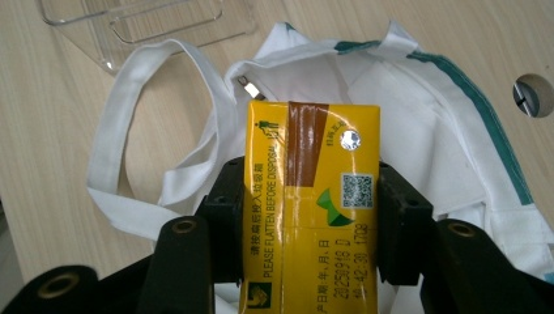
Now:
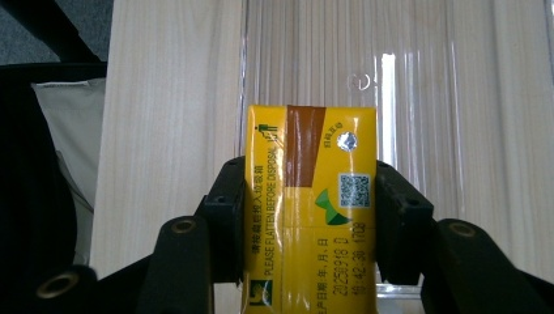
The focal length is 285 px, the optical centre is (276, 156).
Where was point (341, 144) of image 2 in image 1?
moved
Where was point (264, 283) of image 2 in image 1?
moved
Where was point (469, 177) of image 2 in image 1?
out of view
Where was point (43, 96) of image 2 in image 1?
out of view
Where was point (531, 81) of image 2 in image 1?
out of view
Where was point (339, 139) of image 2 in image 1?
moved
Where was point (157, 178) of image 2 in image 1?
[15, 50]
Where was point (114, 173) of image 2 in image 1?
out of view
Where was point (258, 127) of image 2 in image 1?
moved
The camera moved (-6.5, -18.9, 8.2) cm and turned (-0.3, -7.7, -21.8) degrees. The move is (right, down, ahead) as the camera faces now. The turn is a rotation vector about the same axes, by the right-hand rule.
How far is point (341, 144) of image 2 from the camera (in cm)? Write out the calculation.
Same point in image 1: it moved, so can't triangulate
Depth ~ 7.2 cm
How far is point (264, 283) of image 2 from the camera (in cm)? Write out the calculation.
Same point in image 1: it moved, so can't triangulate
Depth ~ 6.7 cm
